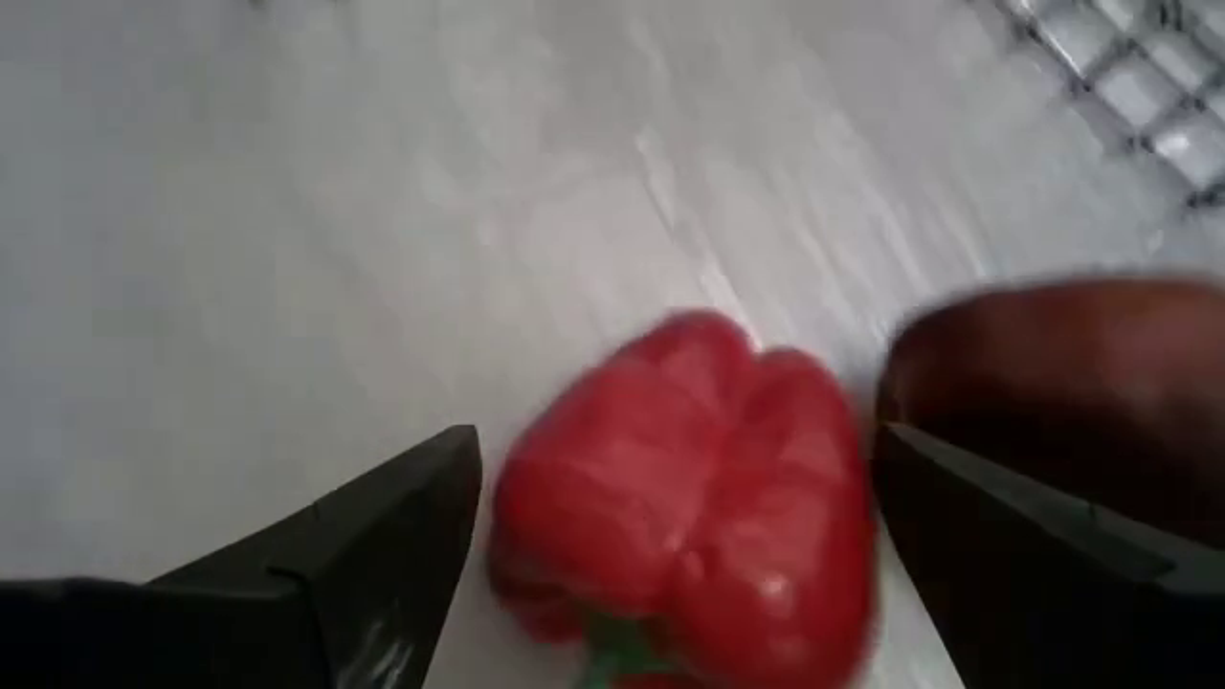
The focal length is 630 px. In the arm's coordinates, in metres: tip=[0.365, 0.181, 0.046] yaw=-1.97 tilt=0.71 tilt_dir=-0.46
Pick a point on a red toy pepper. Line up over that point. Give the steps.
Red toy pepper: pixel (682, 508)
Spot straight below the gripper: (677, 453)
Offset right in the picture ≈ 0.000 m
Offset up in the picture ≈ -0.010 m
Picture right, in the arm's axes = (cos(yaw), sin(yaw)) = (cos(-1.97), sin(-1.97)) = (-0.389, -0.921)
Picture up, in the arm's axes = (-sin(yaw), cos(yaw)) = (0.921, -0.389)
Move = offset right × picture right + offset up × picture up = 0.000 × (-0.389, -0.921) + (-0.010) × (0.921, -0.389) = (-0.009, 0.004) m
New position = tip + move = (0.365, 0.181) + (-0.009, 0.004) = (0.356, 0.185) m
Distance to move = √((-0.009)² + 0.004²) = 0.010 m
Lined up to begin with (within 0.02 m)? 0.010 < 0.02, so yes
